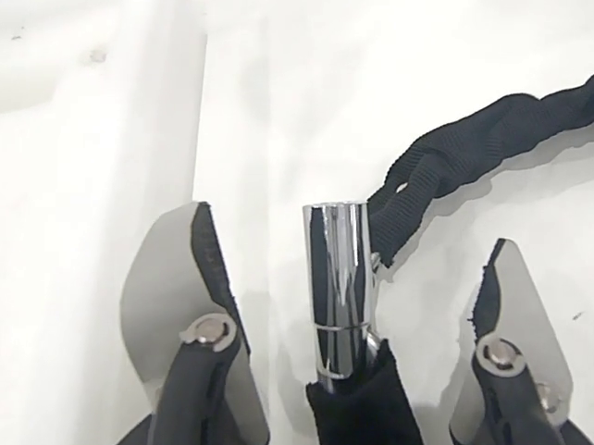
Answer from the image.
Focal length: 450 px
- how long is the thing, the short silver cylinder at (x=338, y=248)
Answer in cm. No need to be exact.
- Estimated 5 cm.
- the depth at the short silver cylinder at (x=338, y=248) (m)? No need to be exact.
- It's 0.11 m away.
